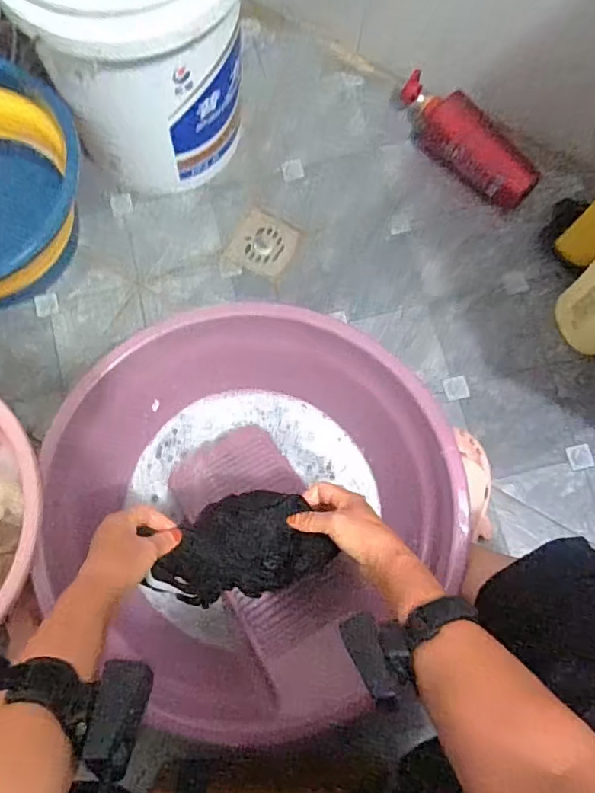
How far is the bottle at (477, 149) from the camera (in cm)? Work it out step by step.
Edges: (402, 86), (529, 195)
True span: about 26.8 cm
Span in pixels = sqrt((529 - 402)^2 + (195 - 86)^2) = 167 px
Focal length: about 550 px
Distance = focal length * true span / span in pixels = 550 * 26.8 / 167 = 88.3 cm
